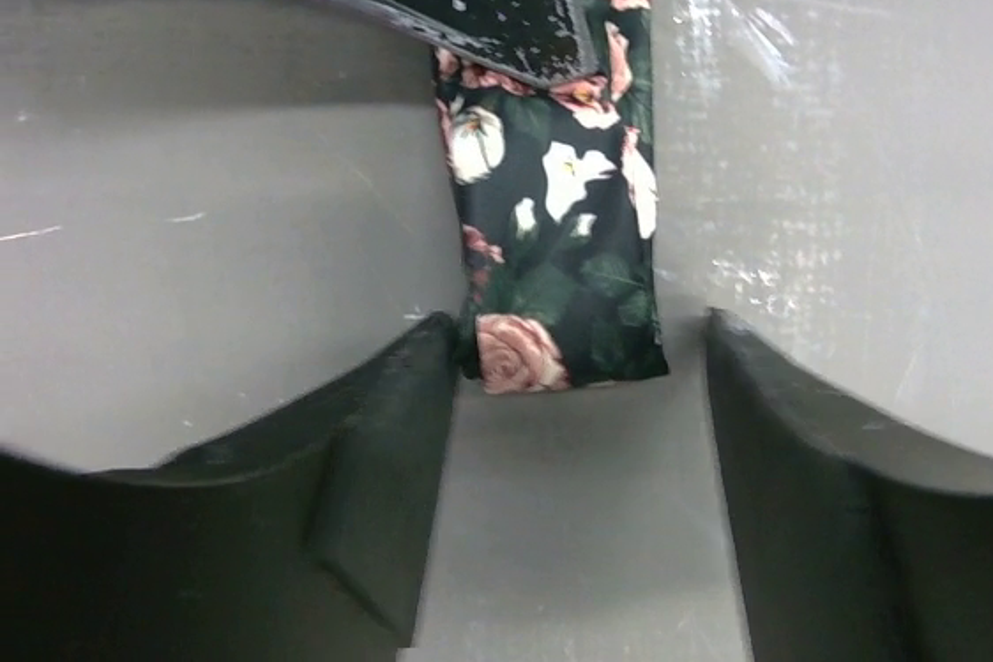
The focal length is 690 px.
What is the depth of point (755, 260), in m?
0.151
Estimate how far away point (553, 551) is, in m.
0.155
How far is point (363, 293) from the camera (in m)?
0.151
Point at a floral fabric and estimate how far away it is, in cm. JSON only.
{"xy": [552, 166], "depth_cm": 13.5}
